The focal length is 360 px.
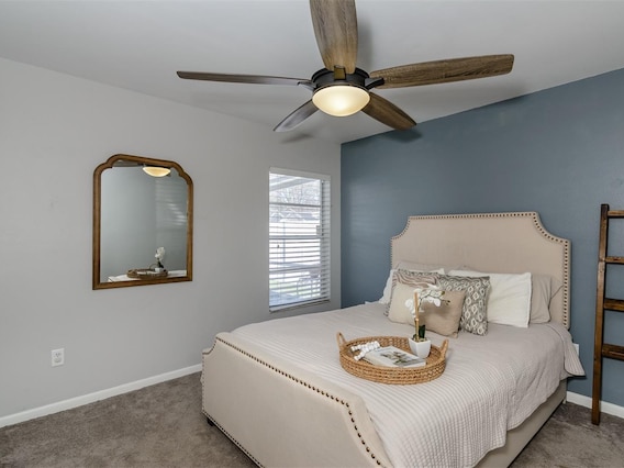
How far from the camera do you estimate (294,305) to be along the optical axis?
4230mm

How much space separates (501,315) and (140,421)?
2.68 metres

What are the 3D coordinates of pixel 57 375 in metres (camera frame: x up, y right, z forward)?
(-1.04, -1.87, 2.71)

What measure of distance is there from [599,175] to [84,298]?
403 centimetres

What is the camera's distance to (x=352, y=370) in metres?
1.73

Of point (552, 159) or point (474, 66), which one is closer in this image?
point (474, 66)

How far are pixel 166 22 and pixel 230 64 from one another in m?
0.52

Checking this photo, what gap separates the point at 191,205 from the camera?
336 cm

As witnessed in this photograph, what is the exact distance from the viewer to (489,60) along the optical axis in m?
1.70

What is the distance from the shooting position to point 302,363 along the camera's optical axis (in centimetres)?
191

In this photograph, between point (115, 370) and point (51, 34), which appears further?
point (115, 370)

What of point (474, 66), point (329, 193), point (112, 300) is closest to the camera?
point (474, 66)

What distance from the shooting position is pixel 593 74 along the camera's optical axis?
8.58 feet

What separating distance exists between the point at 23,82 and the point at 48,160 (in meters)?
0.54

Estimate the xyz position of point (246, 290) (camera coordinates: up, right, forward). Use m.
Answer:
(-0.59, -0.68, 3.80)

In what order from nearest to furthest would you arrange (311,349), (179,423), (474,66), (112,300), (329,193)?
(474,66)
(311,349)
(179,423)
(112,300)
(329,193)

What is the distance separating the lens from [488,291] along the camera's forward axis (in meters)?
2.63

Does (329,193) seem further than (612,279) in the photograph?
Yes

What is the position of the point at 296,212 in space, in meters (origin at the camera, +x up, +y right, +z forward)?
(0.25, -0.19, 4.28)

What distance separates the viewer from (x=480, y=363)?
185 cm

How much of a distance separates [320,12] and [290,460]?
1.92 m

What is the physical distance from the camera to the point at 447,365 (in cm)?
183

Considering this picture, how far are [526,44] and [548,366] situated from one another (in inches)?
79.5
